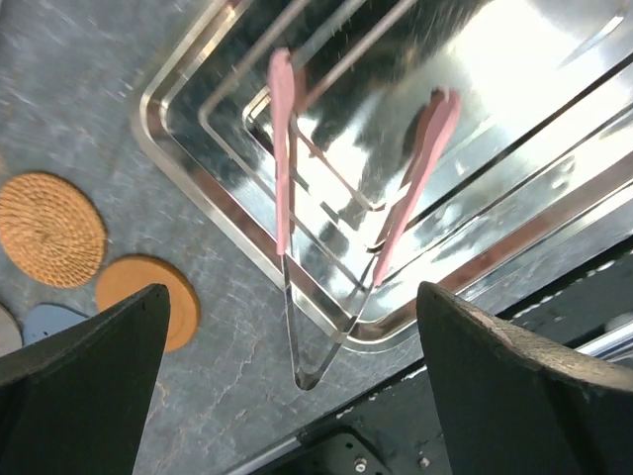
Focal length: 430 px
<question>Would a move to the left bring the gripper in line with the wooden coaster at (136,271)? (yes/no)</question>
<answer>yes</answer>
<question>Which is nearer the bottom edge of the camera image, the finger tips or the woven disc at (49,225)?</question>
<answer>the finger tips</answer>
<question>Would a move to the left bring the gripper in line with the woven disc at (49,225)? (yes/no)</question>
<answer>yes</answer>
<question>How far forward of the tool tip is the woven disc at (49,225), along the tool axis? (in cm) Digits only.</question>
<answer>14.4</answer>
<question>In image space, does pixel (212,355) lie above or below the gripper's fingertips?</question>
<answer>below</answer>
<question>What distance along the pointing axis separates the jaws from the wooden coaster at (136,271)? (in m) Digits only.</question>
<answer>0.116</answer>
